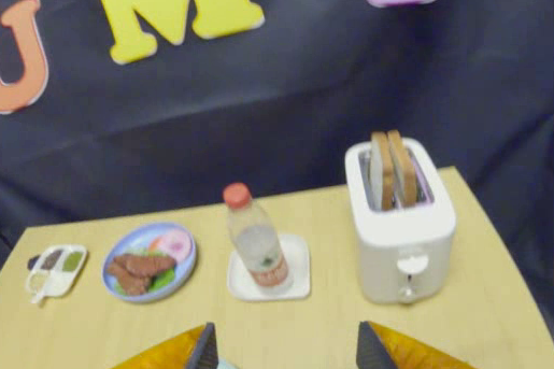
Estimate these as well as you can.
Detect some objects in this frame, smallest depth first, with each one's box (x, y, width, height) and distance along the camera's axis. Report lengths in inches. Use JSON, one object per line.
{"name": "white toaster", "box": [345, 139, 111, 164], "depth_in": 14.8}
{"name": "bread slice", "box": [387, 130, 31, 78], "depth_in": 16.6}
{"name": "clear plastic bottle", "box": [223, 183, 66, 107], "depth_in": 16.6}
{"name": "bread slice", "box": [368, 132, 27, 79], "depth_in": 17.1}
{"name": "white square tray", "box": [227, 233, 84, 68], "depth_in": 21.2}
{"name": "plate of food", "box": [102, 223, 95, 80], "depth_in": 23.1}
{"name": "light blue plate", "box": [102, 223, 96, 80], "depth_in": 26.1}

